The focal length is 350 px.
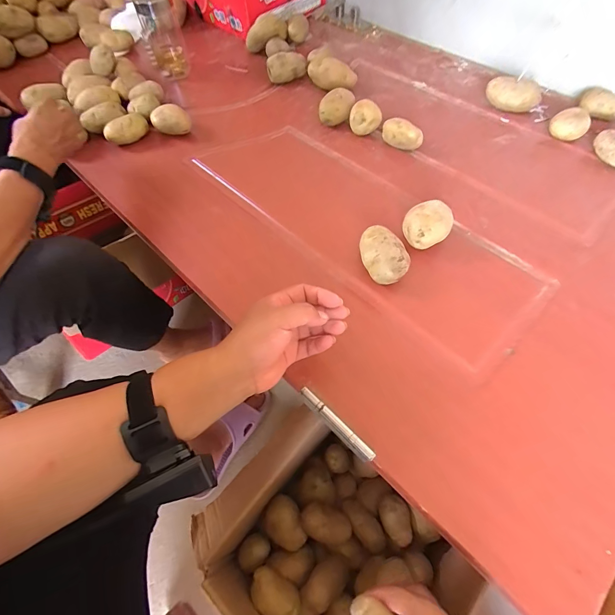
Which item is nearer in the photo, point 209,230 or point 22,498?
point 22,498

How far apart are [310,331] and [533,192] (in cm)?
44.2

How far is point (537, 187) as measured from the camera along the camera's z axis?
558mm

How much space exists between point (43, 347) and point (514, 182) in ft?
3.572

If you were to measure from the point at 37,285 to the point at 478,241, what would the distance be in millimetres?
596

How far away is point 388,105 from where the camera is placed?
68.6 cm

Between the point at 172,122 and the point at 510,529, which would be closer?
the point at 510,529

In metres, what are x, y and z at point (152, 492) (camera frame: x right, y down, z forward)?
(-0.129, 0.153, 0.289)

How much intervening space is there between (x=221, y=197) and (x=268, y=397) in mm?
444

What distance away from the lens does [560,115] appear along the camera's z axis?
59.5 centimetres

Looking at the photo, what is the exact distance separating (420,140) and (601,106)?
0.333m

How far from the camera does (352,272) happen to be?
48.9cm

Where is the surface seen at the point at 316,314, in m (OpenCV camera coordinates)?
(0.009, 0.007, 0.331)

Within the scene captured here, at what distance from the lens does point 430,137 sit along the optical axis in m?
0.633

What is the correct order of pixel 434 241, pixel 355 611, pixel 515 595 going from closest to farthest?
pixel 515 595
pixel 355 611
pixel 434 241

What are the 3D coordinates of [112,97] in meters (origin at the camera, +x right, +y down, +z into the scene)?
(-0.371, -0.398, 0.654)

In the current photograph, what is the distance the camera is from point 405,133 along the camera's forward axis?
0.584m

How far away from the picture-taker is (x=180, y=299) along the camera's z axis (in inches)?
35.54

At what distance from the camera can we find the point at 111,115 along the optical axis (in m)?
0.640

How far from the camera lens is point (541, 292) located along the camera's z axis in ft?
1.527

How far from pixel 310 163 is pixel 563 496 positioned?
0.583m

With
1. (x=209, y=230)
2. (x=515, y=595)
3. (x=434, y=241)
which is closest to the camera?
(x=515, y=595)

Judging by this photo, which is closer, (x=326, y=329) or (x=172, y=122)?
(x=326, y=329)
